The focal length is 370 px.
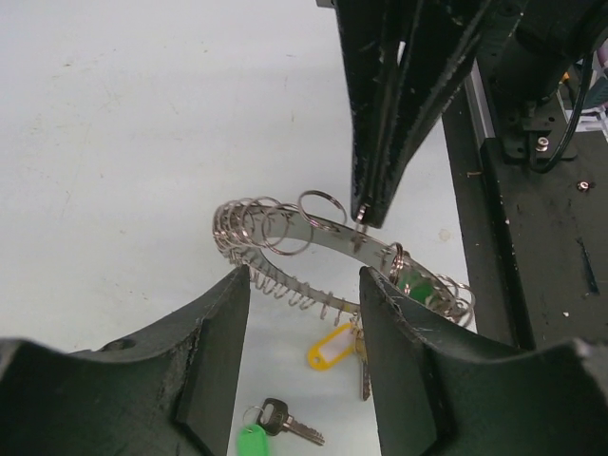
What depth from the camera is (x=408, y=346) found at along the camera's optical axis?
0.08 metres

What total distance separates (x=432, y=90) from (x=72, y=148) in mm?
429

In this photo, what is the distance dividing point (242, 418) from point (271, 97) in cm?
33.3

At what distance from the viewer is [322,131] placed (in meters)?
0.40

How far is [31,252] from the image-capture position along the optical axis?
0.35m

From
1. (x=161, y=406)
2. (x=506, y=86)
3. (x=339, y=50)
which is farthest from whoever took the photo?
(x=339, y=50)

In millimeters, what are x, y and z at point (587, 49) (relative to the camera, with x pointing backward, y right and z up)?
(-311, 237, 153)

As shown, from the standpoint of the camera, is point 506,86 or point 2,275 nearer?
point 2,275

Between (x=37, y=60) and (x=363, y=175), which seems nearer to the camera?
(x=363, y=175)

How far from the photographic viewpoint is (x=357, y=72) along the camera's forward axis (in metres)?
0.11

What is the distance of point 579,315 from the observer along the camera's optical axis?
0.30 m

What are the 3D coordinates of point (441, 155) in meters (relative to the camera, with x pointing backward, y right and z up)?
(-0.383, 0.139, 0.078)

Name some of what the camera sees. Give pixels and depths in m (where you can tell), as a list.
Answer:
- keyring (313,233)
- yellow tag (330,349): 0.299 m

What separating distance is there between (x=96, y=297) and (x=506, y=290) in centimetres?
36.2

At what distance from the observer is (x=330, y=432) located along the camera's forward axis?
10.74 inches

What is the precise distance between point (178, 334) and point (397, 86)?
0.303 ft

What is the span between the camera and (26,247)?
0.36m

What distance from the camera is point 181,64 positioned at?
46.5cm
